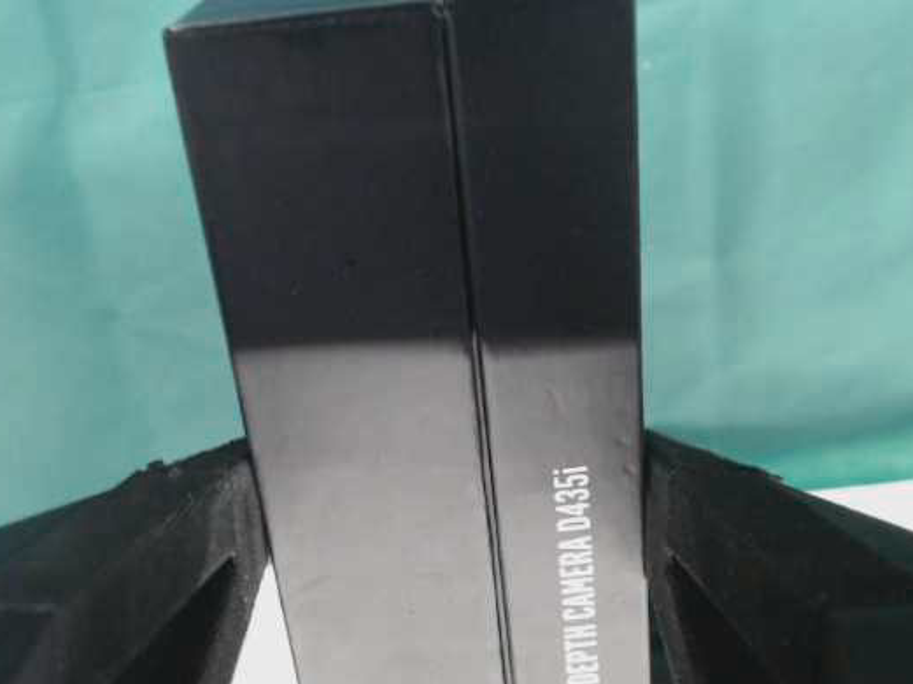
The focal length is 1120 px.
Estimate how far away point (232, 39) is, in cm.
12.8
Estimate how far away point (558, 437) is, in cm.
15.1
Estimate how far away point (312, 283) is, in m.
0.141
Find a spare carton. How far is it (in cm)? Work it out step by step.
Pixel: (368, 351)
Edge pixels: (241, 405), (641, 390)
Size in the image = √((641 - 241)² + (405 - 390)²) = 400 px
Actual size ≈ 5.3 cm
Distance from the camera = focal length · actual size / size in the image = 1120 · 5.3 / 400 = 14.8 cm
